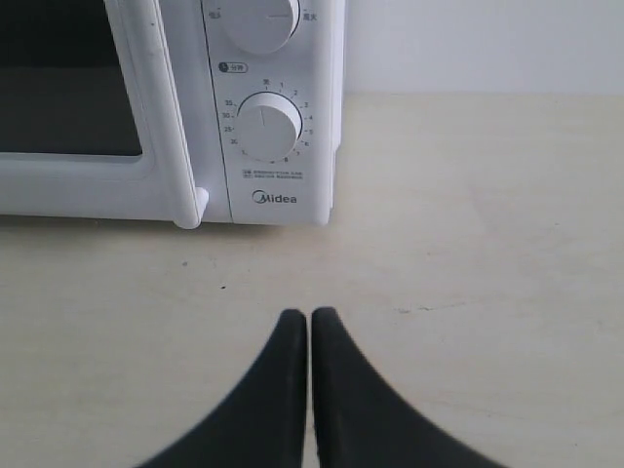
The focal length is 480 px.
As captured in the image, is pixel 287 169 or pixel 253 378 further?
pixel 287 169

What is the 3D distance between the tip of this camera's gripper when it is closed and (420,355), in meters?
0.212

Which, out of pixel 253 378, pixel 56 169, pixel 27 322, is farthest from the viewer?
pixel 56 169

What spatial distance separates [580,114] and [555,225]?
0.847ft

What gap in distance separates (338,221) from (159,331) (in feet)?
0.587

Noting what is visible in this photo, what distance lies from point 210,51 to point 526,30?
0.456 metres

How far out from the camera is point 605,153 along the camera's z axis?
524mm

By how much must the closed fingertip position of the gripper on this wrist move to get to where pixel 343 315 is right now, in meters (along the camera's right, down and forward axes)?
(0.022, 0.039, 0.220)

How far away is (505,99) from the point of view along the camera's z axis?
64.3 centimetres

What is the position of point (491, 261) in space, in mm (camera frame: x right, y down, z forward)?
(145, 39, 385)

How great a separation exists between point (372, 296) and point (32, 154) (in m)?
0.307

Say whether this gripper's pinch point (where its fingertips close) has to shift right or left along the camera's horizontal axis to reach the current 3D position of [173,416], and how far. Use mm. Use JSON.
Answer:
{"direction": "left", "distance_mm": 81}

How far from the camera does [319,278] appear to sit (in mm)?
372

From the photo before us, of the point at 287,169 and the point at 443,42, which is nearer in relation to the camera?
the point at 287,169

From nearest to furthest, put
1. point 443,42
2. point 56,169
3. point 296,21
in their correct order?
point 296,21
point 56,169
point 443,42

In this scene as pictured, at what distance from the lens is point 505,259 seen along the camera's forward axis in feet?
1.270

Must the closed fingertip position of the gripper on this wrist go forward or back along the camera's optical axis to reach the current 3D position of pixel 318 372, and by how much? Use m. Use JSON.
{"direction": "back", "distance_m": 0.023}

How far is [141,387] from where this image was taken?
296 millimetres

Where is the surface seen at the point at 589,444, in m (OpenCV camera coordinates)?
(0.152, 0.125, 0.263)

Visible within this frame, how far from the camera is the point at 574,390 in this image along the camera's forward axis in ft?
0.953

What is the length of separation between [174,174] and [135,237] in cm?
10.2

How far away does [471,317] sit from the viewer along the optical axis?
338mm

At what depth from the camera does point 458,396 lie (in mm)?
288

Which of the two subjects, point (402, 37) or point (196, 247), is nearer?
point (196, 247)

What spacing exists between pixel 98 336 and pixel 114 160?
14.0 cm

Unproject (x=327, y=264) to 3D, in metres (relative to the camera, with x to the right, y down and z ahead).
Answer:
(0.014, 0.041, 0.384)

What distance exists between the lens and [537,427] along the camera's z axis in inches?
10.70
